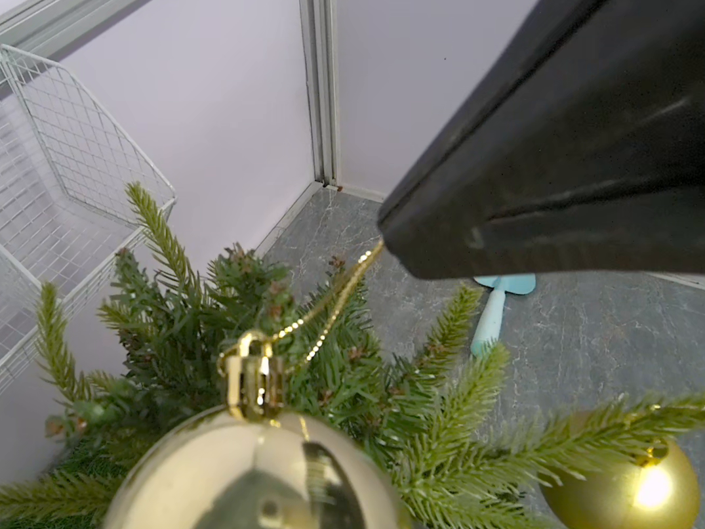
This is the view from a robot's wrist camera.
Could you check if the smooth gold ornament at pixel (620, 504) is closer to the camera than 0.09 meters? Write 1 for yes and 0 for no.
0
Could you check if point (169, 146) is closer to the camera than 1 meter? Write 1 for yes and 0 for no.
1
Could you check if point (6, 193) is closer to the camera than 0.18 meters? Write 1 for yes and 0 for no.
0
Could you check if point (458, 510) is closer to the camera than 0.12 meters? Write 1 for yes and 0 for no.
0
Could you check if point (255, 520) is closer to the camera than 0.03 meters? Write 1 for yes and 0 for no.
0
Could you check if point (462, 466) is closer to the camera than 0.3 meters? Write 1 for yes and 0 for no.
1
